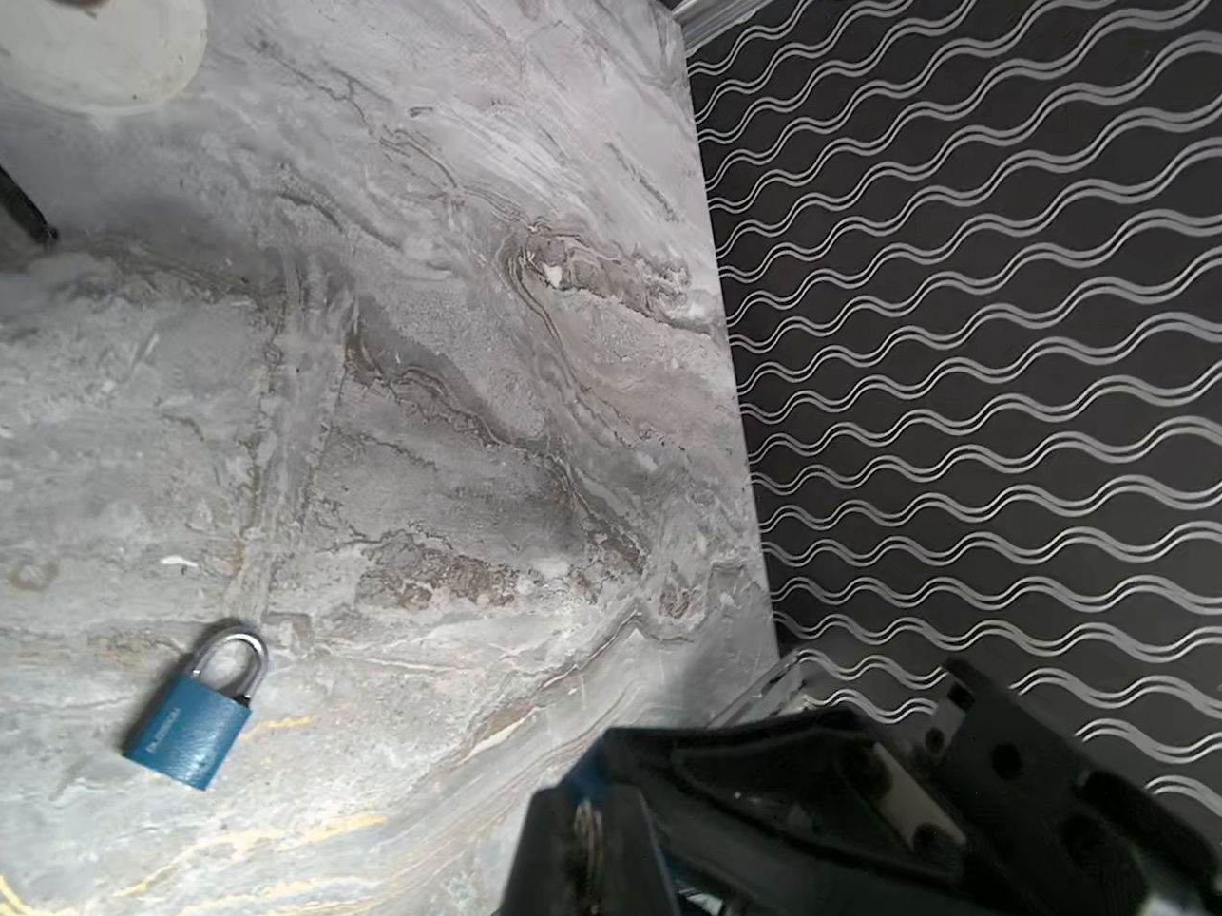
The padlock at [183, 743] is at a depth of 274 mm.
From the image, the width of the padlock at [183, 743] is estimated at 34 mm.
